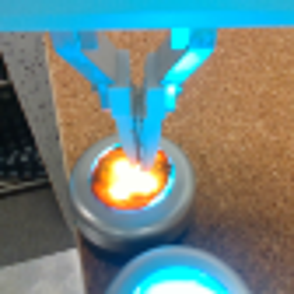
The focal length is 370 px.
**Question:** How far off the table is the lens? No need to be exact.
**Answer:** About 8 inches

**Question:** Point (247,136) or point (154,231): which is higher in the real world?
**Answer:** Point (154,231)

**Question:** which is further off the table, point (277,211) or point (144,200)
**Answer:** Point (144,200)

